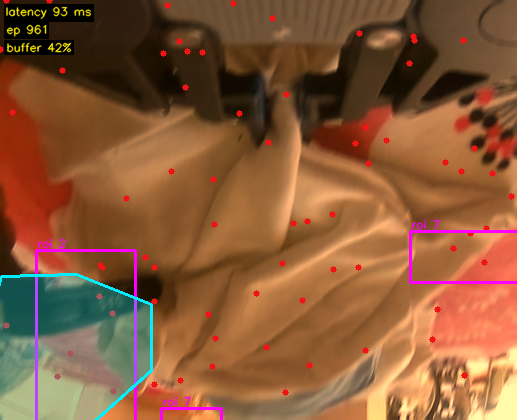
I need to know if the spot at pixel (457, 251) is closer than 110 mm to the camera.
No

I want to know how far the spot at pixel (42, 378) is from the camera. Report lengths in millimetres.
888 mm or so.

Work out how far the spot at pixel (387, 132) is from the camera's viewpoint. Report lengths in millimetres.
It's 179 mm away.

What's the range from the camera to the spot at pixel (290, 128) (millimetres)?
I'd say 126 mm.

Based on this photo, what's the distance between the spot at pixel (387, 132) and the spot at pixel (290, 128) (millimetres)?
Straight line: 81 mm.

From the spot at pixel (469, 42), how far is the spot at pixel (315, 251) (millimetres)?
The distance is about 133 mm.

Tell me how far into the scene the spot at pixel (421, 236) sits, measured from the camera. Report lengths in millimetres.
It's roughly 190 mm from the lens.

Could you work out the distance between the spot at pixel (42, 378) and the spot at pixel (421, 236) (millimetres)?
That's roughly 1221 mm.

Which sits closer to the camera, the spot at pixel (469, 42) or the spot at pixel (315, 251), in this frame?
The spot at pixel (469, 42) is closer.

